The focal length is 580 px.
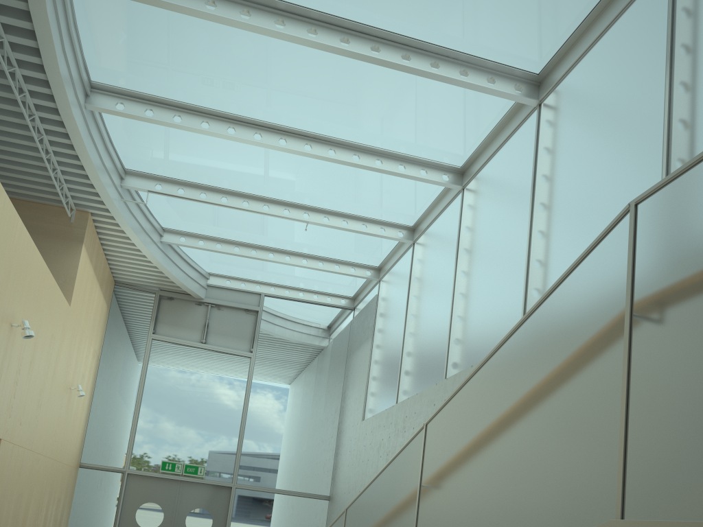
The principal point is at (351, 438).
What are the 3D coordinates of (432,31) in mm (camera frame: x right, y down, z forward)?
(738, -3725, 5338)

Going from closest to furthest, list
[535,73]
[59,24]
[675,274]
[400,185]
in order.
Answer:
[675,274]
[59,24]
[535,73]
[400,185]

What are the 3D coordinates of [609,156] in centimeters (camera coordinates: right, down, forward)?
(205, -224, 464)

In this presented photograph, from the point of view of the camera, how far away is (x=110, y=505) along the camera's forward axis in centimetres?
1066

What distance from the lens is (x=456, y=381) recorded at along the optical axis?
6692mm

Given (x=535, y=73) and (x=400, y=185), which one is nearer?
(x=535, y=73)

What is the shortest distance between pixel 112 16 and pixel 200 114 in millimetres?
1361

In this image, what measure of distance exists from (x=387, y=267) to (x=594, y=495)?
912 centimetres

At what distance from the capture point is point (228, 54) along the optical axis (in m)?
5.78

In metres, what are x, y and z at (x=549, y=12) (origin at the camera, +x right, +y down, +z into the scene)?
(1.72, -3.70, 5.06)

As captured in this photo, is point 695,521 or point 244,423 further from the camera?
point 244,423

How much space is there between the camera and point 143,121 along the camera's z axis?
21.4 feet

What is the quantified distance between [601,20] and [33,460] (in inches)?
304

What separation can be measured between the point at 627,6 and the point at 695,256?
452 cm

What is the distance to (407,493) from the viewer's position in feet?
11.0

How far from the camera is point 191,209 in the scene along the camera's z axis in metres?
9.03

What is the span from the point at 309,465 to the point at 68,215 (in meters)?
6.04

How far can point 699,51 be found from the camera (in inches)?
152

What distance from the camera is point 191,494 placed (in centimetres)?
1111

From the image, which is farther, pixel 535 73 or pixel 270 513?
pixel 270 513

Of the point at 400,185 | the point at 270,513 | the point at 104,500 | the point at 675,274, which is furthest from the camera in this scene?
the point at 270,513

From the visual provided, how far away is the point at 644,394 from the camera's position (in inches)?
65.9

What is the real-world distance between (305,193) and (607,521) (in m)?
7.70
